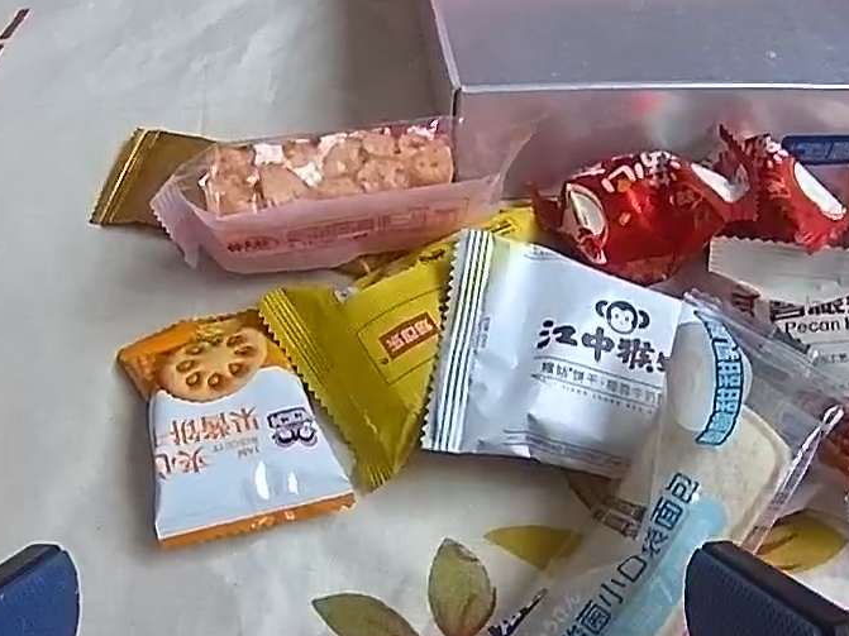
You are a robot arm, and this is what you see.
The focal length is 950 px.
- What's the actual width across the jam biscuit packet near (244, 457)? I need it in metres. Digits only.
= 0.042
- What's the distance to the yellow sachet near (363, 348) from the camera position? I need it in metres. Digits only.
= 0.247
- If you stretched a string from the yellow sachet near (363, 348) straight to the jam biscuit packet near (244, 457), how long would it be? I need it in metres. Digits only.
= 0.042
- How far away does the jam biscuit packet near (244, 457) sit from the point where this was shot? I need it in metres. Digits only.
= 0.236
